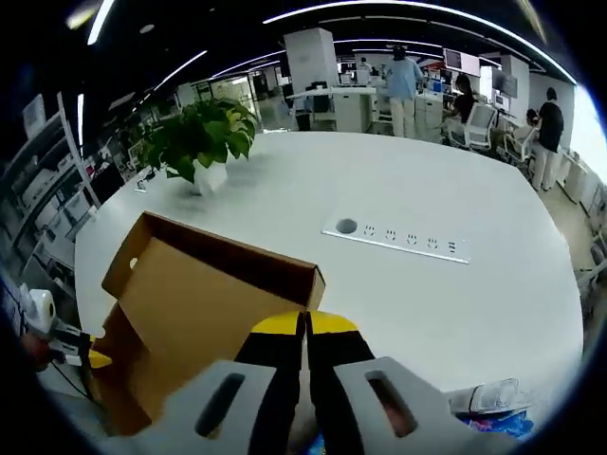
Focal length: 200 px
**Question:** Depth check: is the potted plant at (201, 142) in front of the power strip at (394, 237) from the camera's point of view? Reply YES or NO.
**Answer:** NO

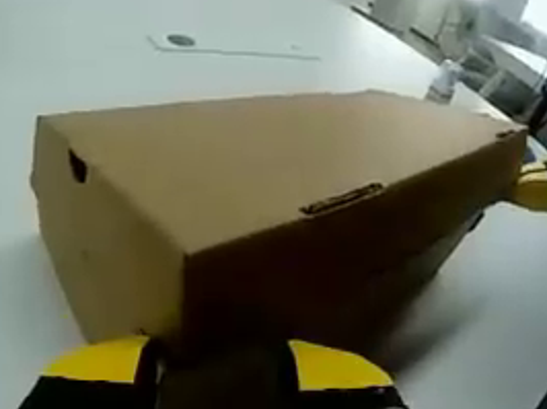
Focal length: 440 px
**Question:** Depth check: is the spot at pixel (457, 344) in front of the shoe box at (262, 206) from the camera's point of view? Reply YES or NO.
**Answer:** NO

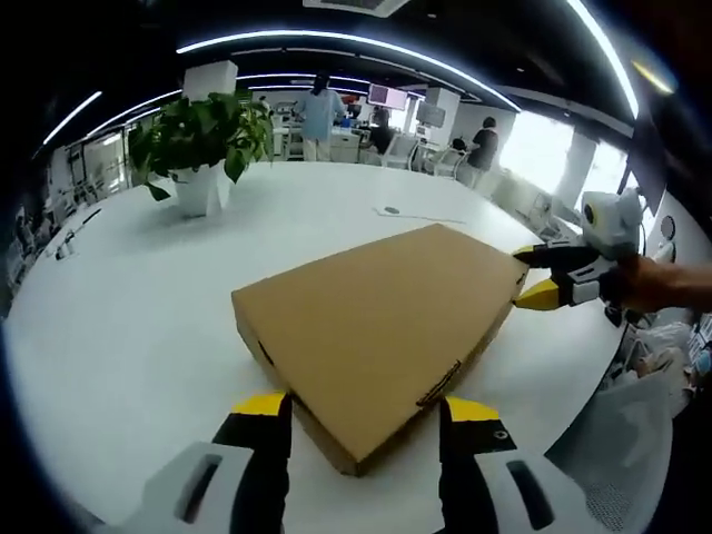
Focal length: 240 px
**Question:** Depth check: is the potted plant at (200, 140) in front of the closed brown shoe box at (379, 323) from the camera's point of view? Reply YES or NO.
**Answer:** NO

